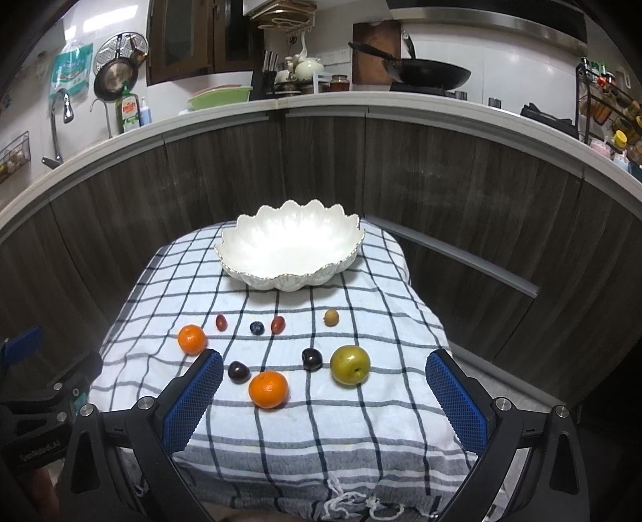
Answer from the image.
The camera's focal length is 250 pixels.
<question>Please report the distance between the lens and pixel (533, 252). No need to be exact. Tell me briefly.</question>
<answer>That's 17 inches.</answer>
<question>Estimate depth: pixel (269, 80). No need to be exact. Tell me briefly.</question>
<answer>About 39 inches.</answer>
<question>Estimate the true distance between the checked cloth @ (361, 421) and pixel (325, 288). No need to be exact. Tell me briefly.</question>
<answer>Roughly 9 inches in a straight line.</answer>
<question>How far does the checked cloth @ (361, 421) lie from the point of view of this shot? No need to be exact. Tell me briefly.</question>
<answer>Close to 9 inches.</answer>
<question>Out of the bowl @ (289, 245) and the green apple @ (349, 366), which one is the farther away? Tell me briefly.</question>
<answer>The bowl, it's more distant.</answer>
